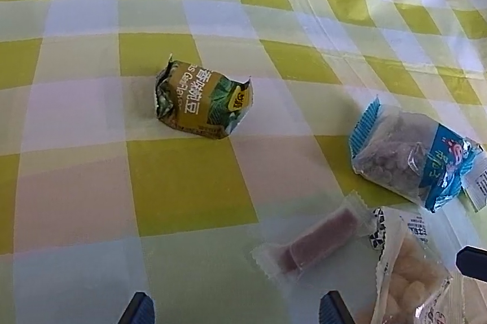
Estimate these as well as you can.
Grasp planning: width of the green wrapped snack?
A) 5.0 cm B) 1.4 cm C) 2.6 cm
A) 5.0 cm

Tell me the distance from the viewpoint to the blue cartoon bag.
A) 37.8 cm B) 17.6 cm
B) 17.6 cm

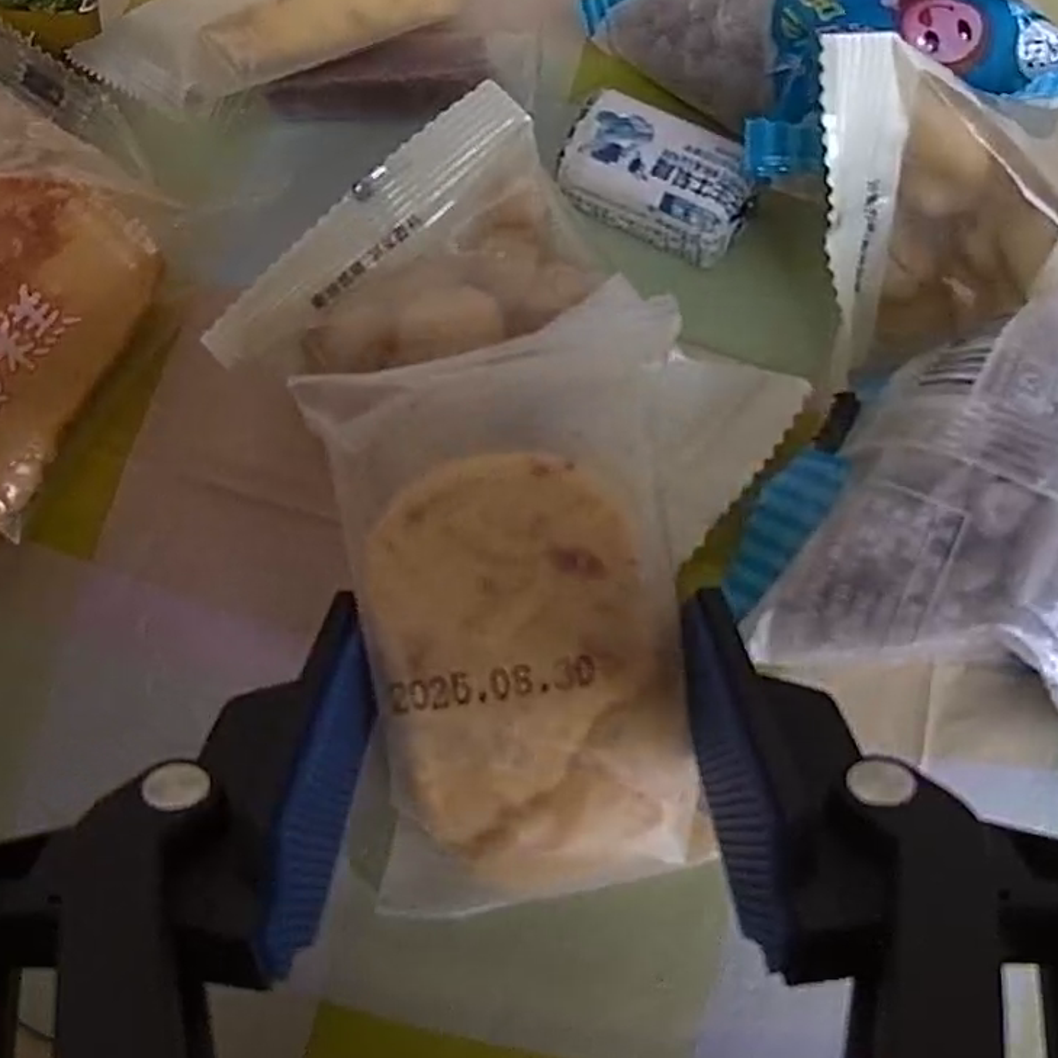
Tell me the distance from the viewpoint to the white-edged snack bag.
A) 7.2 cm B) 12.2 cm C) 20.6 cm D) 4.3 cm
B) 12.2 cm

